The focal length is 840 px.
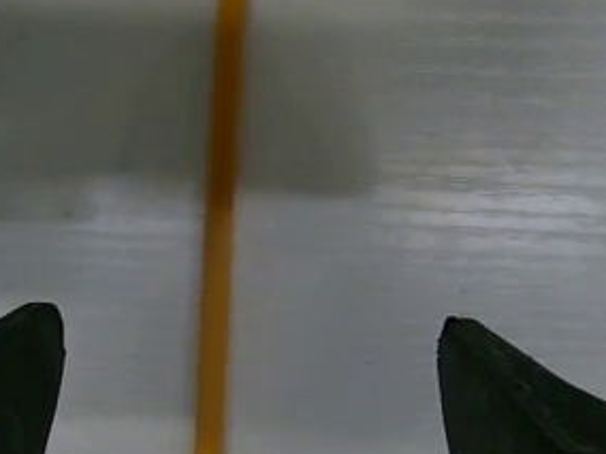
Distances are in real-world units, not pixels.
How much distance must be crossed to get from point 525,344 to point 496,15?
0.260 feet

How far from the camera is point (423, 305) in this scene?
0.19m

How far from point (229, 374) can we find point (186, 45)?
0.08 meters

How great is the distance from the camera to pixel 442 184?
0.18m

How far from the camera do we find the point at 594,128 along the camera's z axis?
177mm

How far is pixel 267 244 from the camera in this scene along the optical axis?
7.04 inches

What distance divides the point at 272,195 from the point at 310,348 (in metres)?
0.04

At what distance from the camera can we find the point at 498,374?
0.11m

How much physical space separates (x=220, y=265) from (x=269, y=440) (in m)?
0.05

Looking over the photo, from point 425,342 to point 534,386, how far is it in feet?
0.30

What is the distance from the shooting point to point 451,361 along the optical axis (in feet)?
0.45

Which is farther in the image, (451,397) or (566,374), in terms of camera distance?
(566,374)

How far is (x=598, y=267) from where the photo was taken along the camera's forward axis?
19.2 centimetres

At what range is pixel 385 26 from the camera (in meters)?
0.16

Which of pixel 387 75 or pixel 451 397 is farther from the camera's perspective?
pixel 387 75

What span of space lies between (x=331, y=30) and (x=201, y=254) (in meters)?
0.05

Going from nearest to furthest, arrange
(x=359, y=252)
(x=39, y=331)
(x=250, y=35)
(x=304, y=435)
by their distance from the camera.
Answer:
1. (x=39, y=331)
2. (x=250, y=35)
3. (x=359, y=252)
4. (x=304, y=435)

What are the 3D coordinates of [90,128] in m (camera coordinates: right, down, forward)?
(-0.041, -0.019, 0.162)

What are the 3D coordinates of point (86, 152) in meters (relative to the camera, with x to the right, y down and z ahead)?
(-0.043, -0.015, 0.165)

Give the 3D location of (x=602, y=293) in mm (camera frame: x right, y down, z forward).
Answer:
(69, 15, 196)

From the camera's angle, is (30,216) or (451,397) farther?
(30,216)

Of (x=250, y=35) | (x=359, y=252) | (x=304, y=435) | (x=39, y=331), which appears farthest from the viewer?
(x=304, y=435)

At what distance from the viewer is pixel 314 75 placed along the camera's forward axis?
16.4 cm
